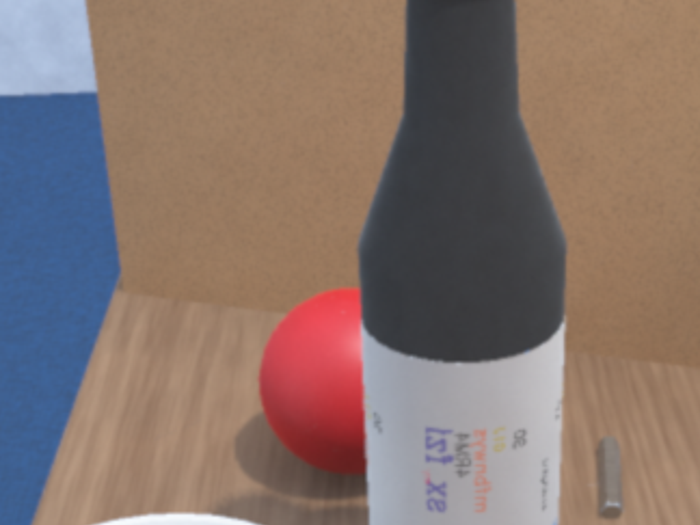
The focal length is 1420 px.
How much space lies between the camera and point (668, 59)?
21.75 inches

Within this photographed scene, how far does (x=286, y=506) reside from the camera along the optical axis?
1.735 ft

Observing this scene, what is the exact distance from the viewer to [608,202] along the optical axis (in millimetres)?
587

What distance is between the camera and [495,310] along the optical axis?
1.260 feet

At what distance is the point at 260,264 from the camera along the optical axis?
2.164 feet

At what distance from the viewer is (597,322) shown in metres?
0.61

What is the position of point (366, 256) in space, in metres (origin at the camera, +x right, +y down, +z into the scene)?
(0.005, -0.002, 0.398)

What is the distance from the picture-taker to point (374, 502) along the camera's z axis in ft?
1.43

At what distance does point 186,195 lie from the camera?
2.155ft

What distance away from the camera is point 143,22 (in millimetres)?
625
